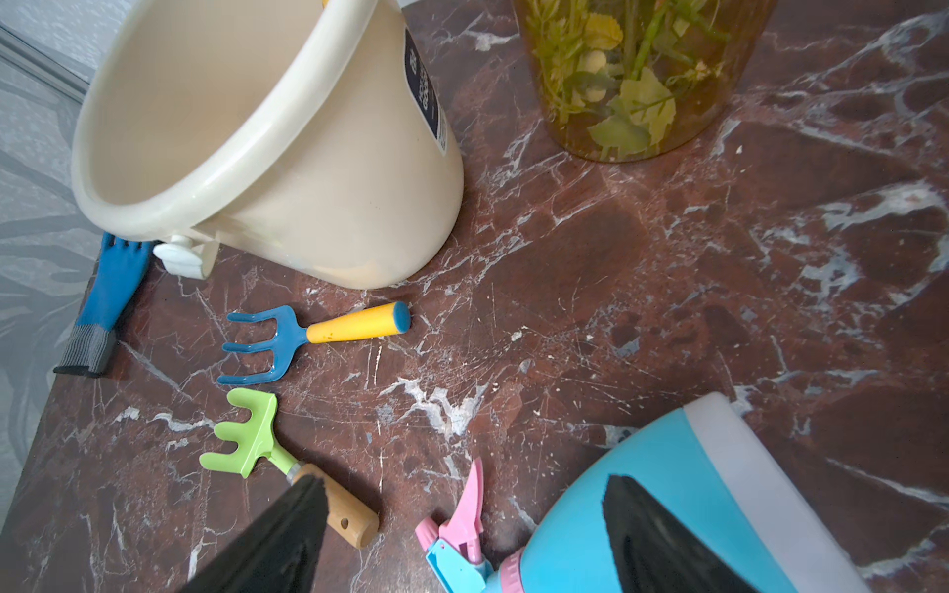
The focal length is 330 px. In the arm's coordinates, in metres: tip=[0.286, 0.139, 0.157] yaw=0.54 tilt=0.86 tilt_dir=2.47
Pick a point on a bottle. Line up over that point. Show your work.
Bottle: pixel (688, 446)
Where the gripper would land: (549, 449)
Gap right in the image ≈ 0.069 m
Gap up in the image ≈ 0.009 m
Image right, in the arm's axes = (cos(yaw), sin(yaw)) = (cos(0.54), sin(0.54)) = (0.858, 0.514)
Image up, in the arm's axes = (-sin(yaw), cos(yaw)) = (-0.514, 0.858)
Move = gap right · image right + gap up · image up = 0.069 · (0.858, 0.514) + 0.009 · (-0.514, 0.858) = (0.055, 0.043) m
New position = tip + move = (0.286, 0.139) + (0.055, 0.043) = (0.341, 0.182) m
Length of the move = √(0.055² + 0.043²) = 0.070 m
Already lined up (within 0.02 m)? 0.070 ≥ 0.02, so no
